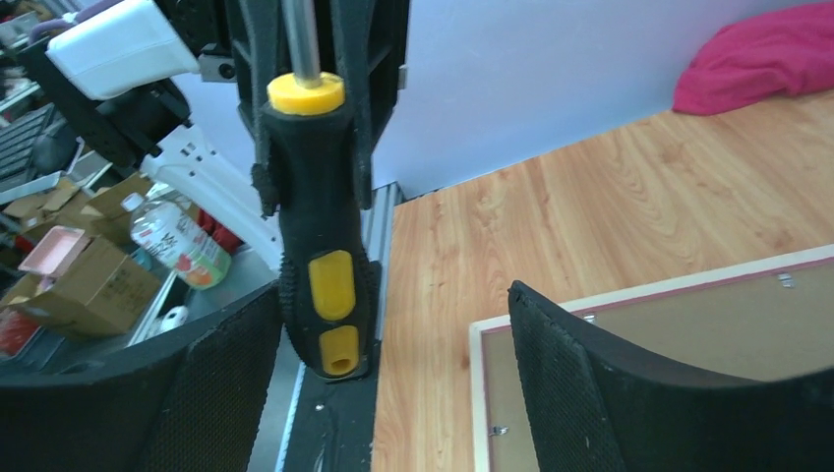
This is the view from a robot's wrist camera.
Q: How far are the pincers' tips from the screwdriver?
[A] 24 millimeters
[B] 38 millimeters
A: B
